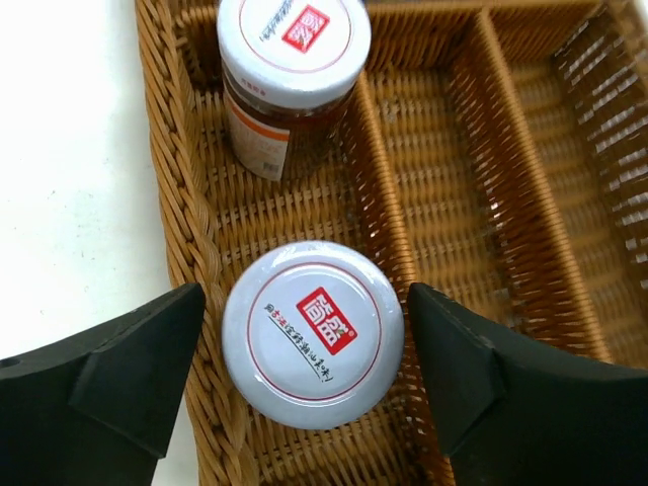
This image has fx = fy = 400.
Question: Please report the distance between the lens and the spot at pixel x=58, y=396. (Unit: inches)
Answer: 2.8 in

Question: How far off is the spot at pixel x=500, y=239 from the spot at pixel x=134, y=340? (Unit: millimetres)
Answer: 219 mm

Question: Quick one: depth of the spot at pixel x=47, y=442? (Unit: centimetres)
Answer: 6.8 cm

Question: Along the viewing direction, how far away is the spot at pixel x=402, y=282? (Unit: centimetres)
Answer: 18.6 cm

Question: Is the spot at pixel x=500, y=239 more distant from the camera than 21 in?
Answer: Nope

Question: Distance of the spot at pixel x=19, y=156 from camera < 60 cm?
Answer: Yep

